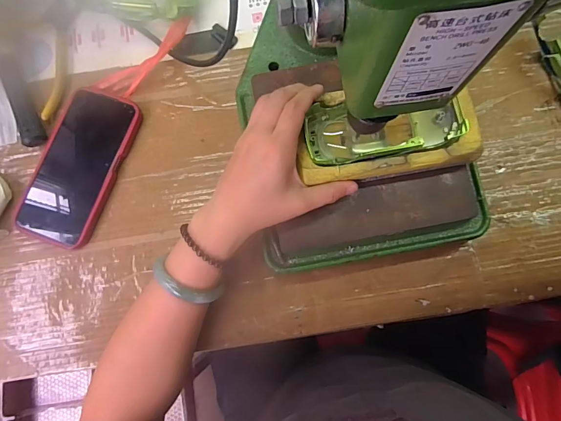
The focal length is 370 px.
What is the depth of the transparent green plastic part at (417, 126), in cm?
32.5
